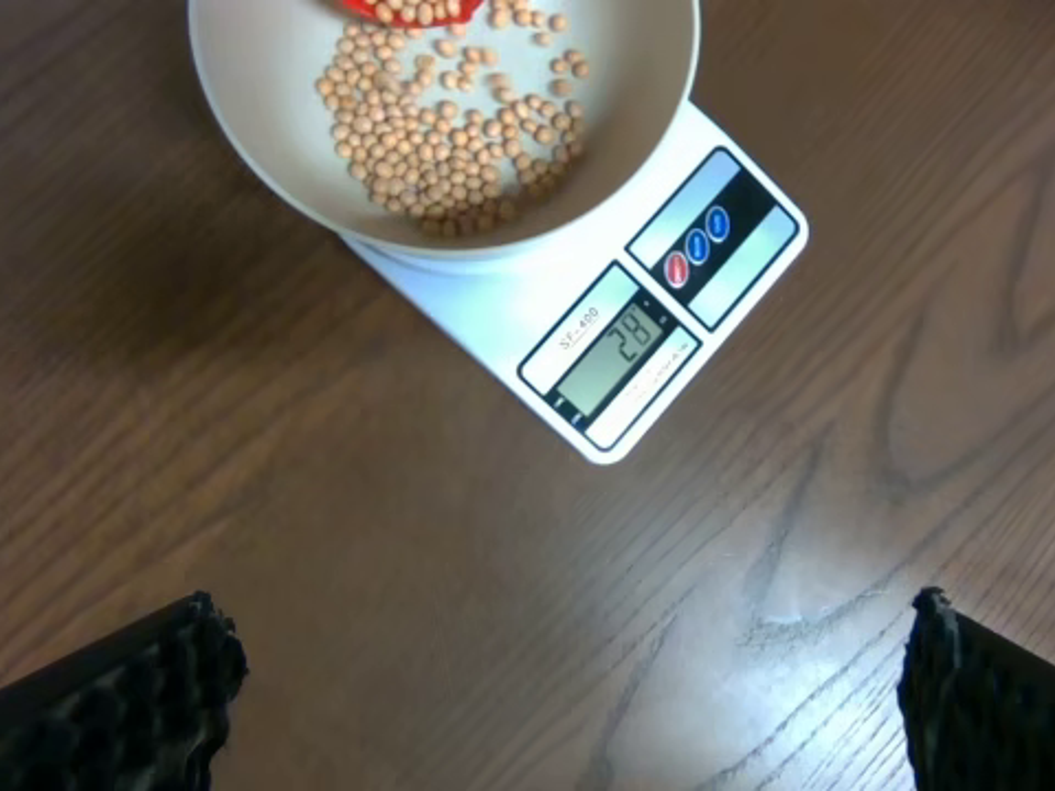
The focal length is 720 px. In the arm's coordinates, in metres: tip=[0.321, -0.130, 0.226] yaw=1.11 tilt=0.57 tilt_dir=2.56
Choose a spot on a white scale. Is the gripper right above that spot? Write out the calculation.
White scale: pixel (598, 328)
Spot straight below the gripper: (532, 524)
Gap right in the picture ≈ 0.027 m
Gap up in the picture ≈ 0.087 m
Picture right, in the arm's axes = (cos(yaw), sin(yaw)) = (cos(1.11), sin(1.11)) = (0.445, 0.896)
Picture up, in the arm's axes = (-sin(yaw), cos(yaw)) = (-0.896, 0.445)
Move = gap right × picture right + gap up × picture up = 0.027 × (0.445, 0.896) + 0.087 × (-0.896, 0.445) = (-0.066, 0.063) m
New position = tip + move = (0.321, -0.130) + (-0.066, 0.063) = (0.255, -0.067) m
Length of the move = √((-0.066)² + 0.063²) = 0.091 m
Lined up (within 0.02 m)? 0.091 ≥ 0.02, so no
